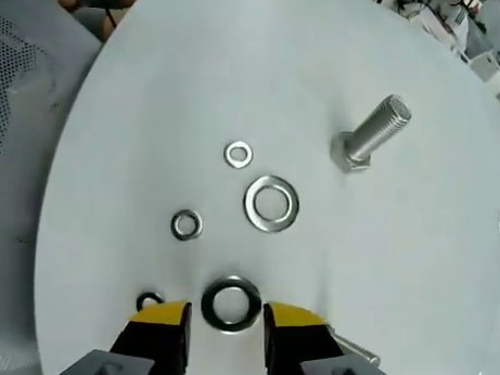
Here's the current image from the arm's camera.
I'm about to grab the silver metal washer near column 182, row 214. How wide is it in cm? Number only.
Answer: 1.8
